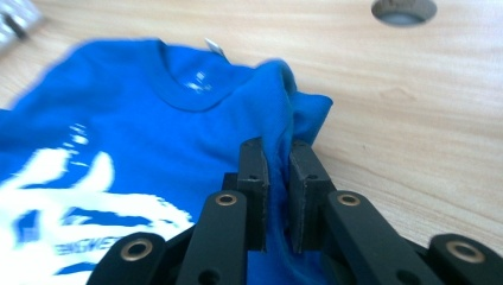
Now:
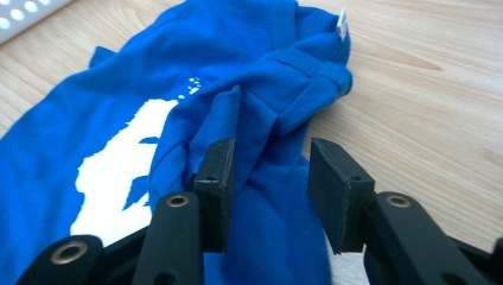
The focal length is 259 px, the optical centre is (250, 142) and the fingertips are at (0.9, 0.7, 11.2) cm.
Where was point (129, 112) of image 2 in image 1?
[19, 163]
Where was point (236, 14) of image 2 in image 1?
[112, 60]
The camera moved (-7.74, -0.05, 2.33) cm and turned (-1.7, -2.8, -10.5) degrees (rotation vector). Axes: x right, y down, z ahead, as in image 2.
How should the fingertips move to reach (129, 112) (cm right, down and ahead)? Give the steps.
Match in image 1: (19, 163)
Lens distortion: small
Corrected for the turn = (19, 163) rotated by (1.7, 2.8, 10.5) degrees = (41, 115)
Disparity in x = 41 − 129 = -88 px
Pixels from centre = 41 − 250 = -209 px
Depth = (focal length × move right − pixels from centre × move ahead) ÷ disparity = (259 × (-7.74) − (-209) × 2.33) ÷ (-88) = (-2004.66 − (-486.97)) ÷ (-88) = -1517.69 ÷ (-88) = 17.2 cm
Right of the camera = (x − centre x) × depth ÷ focal length = (129 − 250) × 17.2 ÷ 259 = -8.0 cm
Down from the camera = (y − centre y) × depth ÷ focal length = (112 − 142) × 17.2 ÷ 259 = -2.0 cm
Offset = (right, down, depth) − fingertips = (-8.0, -2.0, 17.2) − (0.9, 0.7, 11.2) = (-8.9, -2.7, 6.0) cm
Would closing now pinch that exact spot? no
